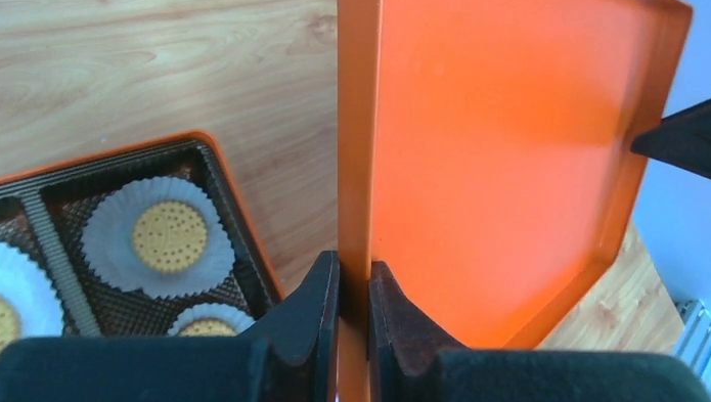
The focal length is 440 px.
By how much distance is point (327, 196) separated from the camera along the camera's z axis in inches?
15.25

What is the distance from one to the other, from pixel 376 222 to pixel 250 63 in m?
0.283

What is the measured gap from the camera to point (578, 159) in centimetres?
27.2

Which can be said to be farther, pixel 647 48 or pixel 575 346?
pixel 575 346

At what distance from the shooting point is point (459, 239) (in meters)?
0.194

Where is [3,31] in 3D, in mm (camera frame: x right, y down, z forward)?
(-234, -113, 294)

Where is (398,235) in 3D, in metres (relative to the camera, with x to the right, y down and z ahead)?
(0.016, 0.013, 0.161)

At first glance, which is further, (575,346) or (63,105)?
(575,346)

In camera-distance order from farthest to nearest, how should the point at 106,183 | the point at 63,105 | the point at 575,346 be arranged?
1. the point at 575,346
2. the point at 63,105
3. the point at 106,183

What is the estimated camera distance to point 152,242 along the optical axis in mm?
290

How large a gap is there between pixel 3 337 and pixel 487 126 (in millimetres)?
277

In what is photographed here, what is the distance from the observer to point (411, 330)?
0.084 m

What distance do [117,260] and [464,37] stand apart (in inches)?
9.43

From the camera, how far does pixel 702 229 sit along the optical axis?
644 mm

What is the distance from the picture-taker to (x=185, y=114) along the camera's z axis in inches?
13.49

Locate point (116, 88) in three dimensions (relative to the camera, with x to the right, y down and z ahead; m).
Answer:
(-0.174, -0.082, 0.321)

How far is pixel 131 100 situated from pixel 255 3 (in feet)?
0.493

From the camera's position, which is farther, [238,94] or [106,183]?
[238,94]

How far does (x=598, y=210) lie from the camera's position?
1.093 ft

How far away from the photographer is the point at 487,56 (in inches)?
6.86

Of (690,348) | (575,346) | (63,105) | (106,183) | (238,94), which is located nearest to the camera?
(106,183)

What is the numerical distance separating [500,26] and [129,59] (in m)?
0.278

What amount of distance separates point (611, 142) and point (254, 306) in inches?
10.90
